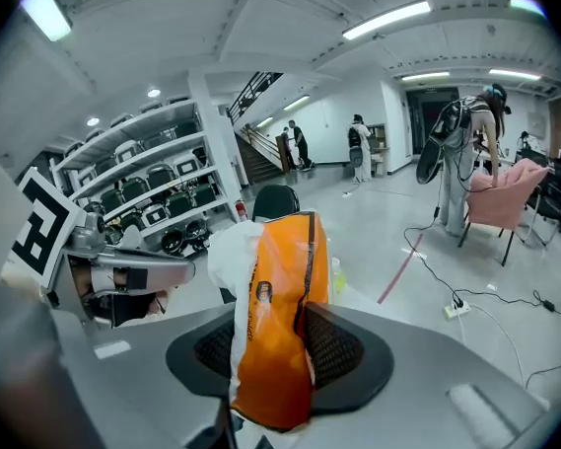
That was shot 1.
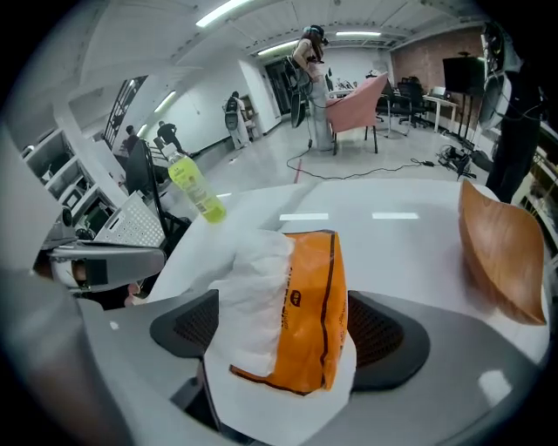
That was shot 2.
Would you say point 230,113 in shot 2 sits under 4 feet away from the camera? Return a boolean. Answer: false
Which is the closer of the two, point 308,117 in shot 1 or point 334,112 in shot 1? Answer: point 334,112 in shot 1
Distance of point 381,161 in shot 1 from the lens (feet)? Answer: 10 feet
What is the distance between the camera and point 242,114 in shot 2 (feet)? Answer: 9 feet
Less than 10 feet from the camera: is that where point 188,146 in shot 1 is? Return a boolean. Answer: true
